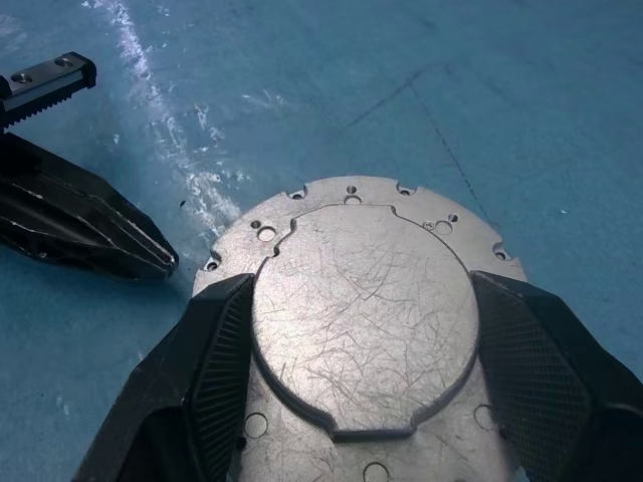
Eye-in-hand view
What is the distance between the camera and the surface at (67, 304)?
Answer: 0.143m, roughly.
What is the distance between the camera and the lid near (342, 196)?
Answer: 0.123m, roughly.
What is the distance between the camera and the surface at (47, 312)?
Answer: 0.141m, roughly.
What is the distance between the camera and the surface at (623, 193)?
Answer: 0.174m, roughly.
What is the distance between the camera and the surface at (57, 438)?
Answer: 0.124m, roughly.
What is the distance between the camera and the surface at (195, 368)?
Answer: 0.065m, roughly.
